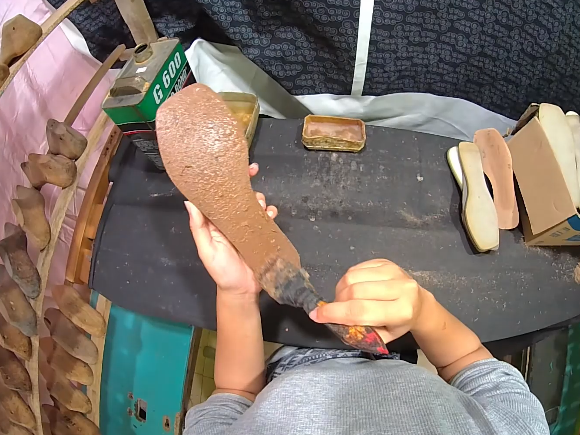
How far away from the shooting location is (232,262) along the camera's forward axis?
0.27m

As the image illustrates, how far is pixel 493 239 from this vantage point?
0.42 meters

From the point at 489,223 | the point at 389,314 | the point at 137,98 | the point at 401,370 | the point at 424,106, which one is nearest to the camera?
the point at 389,314

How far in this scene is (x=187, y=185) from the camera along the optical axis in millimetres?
249

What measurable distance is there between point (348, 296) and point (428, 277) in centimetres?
32.2

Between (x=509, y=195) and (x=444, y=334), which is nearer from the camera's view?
(x=444, y=334)

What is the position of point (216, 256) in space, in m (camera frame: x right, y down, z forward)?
(-0.073, 0.038, 0.258)

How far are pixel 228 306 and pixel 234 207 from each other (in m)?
0.11

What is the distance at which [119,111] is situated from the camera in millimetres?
359

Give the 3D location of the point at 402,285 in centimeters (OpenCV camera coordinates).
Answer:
(8.8, 5.5, 19.5)

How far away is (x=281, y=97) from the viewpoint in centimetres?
81.4

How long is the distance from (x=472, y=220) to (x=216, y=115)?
481 millimetres

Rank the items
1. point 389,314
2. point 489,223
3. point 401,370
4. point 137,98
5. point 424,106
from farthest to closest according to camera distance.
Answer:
point 424,106 > point 489,223 > point 137,98 > point 401,370 > point 389,314

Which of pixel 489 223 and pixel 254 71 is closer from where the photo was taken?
pixel 489 223

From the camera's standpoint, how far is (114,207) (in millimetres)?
552

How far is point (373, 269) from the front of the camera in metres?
0.22

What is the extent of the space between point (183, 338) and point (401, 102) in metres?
0.94

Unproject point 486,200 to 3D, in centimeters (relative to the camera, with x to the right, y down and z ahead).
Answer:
(41.0, -3.5, 45.2)

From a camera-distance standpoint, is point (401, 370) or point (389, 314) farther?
point (401, 370)

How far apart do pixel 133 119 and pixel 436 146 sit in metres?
0.61

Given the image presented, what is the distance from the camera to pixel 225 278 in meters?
0.26

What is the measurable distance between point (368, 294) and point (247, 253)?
0.14 m

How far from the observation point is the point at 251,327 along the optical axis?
0.31 meters
